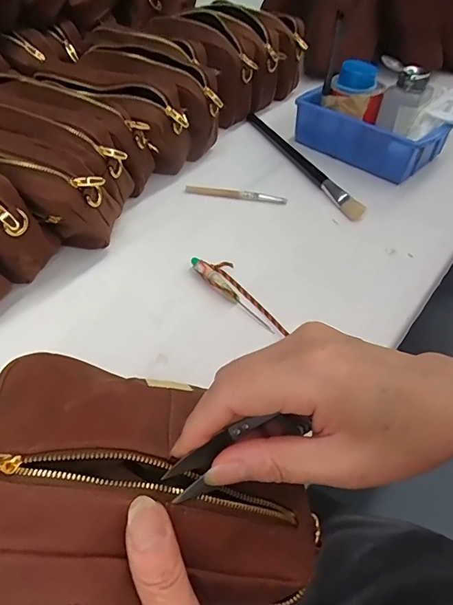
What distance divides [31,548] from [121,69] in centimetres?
54.2

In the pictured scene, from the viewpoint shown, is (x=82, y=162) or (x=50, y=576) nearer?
(x=50, y=576)

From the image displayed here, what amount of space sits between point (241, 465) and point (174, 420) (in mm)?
51

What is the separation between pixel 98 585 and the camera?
0.166 m

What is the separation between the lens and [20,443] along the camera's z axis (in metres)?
0.198

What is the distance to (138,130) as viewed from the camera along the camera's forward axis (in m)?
0.489

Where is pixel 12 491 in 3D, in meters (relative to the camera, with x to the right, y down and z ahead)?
(-0.089, 0.078, 0.179)

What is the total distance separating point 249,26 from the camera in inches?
27.10

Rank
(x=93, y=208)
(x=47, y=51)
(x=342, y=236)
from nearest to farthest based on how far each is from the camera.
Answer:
(x=93, y=208) < (x=342, y=236) < (x=47, y=51)

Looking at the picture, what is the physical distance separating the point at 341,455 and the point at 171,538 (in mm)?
79

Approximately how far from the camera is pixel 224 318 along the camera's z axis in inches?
16.59

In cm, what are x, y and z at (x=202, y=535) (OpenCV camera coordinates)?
(-1.1, 10.5, 19.5)

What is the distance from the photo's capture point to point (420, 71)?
22.70 inches

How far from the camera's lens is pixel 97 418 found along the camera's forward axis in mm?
210

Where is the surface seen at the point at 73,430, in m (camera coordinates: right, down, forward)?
(-0.072, 0.060, 0.203)

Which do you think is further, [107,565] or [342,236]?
[342,236]

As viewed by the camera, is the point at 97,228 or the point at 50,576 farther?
the point at 97,228

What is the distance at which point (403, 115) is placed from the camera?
59.1cm

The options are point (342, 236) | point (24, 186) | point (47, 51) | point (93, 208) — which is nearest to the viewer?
point (24, 186)

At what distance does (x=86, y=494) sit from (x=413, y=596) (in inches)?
15.49

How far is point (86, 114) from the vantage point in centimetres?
44.4

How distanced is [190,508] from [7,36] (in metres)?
0.705
